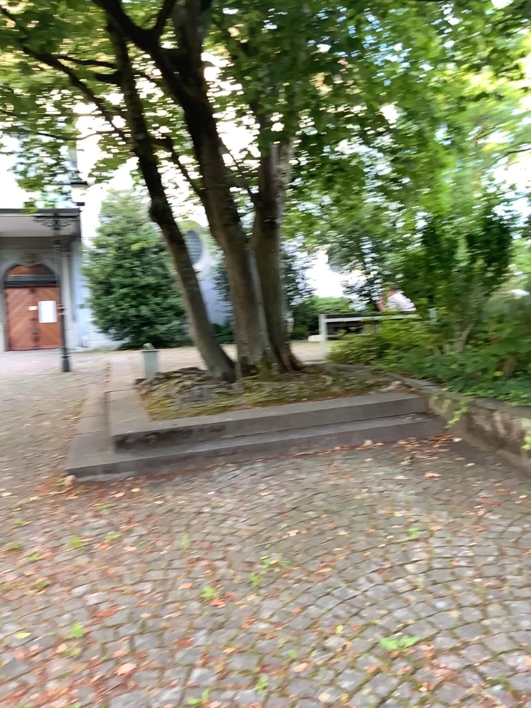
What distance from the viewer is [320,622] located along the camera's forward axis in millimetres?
2285

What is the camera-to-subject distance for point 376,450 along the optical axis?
15.1 ft

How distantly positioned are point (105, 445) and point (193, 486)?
1.15 metres

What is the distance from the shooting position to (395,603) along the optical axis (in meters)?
2.37

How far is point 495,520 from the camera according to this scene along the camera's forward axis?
312 centimetres

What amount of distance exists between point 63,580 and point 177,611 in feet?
2.20

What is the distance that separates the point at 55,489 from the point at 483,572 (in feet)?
9.49

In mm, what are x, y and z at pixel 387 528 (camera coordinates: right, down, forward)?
(654, 968, 3127)

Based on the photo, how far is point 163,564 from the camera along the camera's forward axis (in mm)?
2893

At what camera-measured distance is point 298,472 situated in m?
4.25

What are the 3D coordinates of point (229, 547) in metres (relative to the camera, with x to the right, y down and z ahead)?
(-0.18, 1.04, 3.04)

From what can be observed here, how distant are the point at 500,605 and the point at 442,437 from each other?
99.6 inches

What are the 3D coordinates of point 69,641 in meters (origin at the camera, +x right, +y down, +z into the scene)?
(-0.76, 1.15, 2.29)

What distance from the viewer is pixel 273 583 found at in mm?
2625

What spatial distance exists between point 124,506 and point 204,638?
165 centimetres

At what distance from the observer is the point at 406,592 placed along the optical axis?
2.45 meters

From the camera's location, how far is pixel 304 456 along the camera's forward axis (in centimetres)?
465
